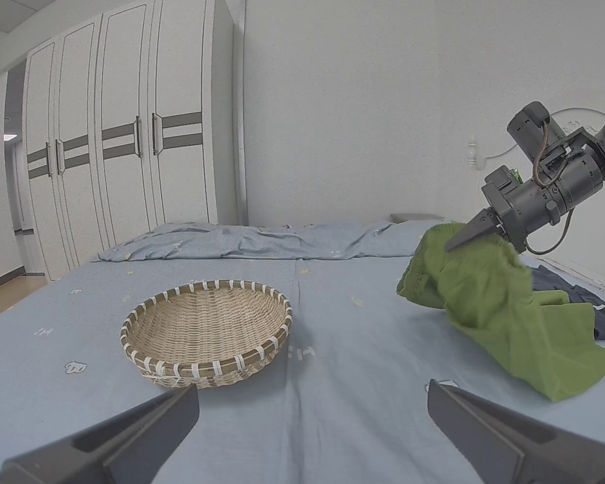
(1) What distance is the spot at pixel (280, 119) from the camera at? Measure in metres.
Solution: about 1.768 metres
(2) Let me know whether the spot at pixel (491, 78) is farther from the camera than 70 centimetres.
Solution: yes
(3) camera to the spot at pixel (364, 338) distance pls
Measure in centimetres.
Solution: about 43.3 centimetres
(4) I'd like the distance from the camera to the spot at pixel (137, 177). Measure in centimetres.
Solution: about 132.6 centimetres
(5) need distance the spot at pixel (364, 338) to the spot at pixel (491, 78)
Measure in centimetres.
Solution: about 162.3 centimetres
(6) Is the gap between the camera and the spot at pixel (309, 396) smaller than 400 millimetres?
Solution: yes
